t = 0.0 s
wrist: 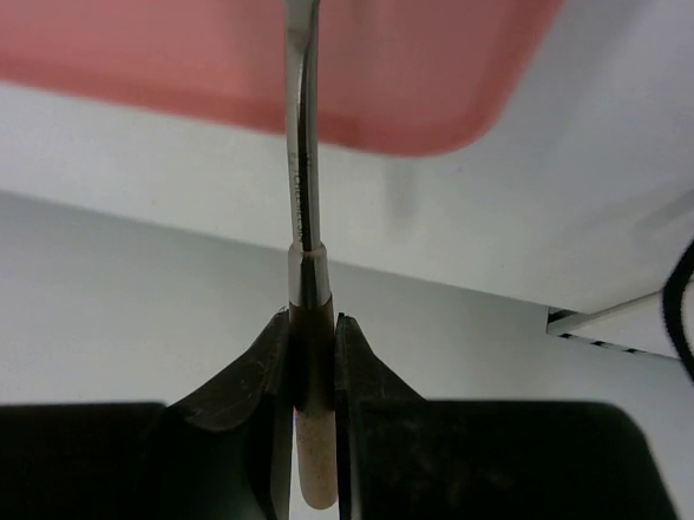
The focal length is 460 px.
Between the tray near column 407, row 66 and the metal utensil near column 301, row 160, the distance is 2.5 in.
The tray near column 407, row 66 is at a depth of 5.7 in.
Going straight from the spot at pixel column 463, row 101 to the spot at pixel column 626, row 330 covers 10.7 in.
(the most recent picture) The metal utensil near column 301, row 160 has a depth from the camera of 4.1 in.
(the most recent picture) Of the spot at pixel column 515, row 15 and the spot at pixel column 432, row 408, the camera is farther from the spot at pixel column 515, row 15.
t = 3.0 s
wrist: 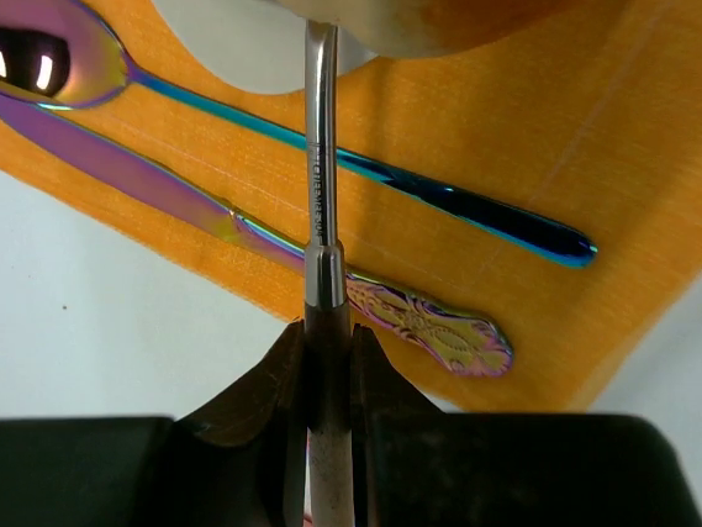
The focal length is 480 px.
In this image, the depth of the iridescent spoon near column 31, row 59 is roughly 5.8 in.
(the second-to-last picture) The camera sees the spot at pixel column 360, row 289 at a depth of 15.9 in.
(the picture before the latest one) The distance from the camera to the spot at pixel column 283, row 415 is 3.8 in.
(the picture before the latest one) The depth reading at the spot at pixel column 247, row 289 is 16.2 in.
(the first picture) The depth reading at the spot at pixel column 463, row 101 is 6.0 in.
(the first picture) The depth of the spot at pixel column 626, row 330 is 13.4 in.
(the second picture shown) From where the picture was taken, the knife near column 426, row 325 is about 6.6 in away.
